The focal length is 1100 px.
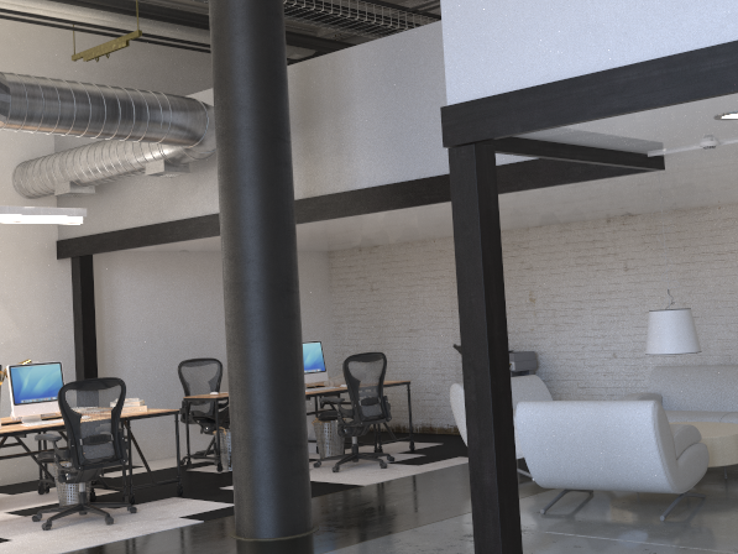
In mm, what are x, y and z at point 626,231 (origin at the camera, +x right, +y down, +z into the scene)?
(2618, -461, 11157)

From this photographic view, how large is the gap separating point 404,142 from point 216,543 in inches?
122

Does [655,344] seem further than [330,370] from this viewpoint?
No

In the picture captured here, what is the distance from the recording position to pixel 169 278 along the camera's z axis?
12299mm

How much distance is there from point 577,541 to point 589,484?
855 millimetres

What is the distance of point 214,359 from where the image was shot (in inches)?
470

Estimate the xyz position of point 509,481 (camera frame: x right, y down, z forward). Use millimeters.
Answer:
(645, 936, 5058)

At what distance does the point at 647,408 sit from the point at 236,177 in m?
3.10

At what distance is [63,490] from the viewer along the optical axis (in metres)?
9.15

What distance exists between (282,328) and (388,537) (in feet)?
5.04

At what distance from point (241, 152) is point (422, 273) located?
587cm

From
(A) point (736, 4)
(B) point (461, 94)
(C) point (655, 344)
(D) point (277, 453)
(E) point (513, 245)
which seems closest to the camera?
(A) point (736, 4)

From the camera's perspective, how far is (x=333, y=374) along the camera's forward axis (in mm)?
14047

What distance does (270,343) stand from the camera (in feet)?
24.2

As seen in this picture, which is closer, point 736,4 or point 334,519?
point 736,4

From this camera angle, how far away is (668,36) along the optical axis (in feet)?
14.3

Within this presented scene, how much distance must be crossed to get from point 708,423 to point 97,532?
4879mm

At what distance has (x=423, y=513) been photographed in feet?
25.9

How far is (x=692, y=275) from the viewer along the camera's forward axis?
10.7 meters

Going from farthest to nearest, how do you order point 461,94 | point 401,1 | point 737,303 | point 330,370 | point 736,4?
1. point 330,370
2. point 401,1
3. point 737,303
4. point 461,94
5. point 736,4

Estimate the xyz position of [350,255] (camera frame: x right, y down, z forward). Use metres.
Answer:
(-0.23, -0.28, 13.85)

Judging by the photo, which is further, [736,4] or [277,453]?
[277,453]

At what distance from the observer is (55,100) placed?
7.37 m
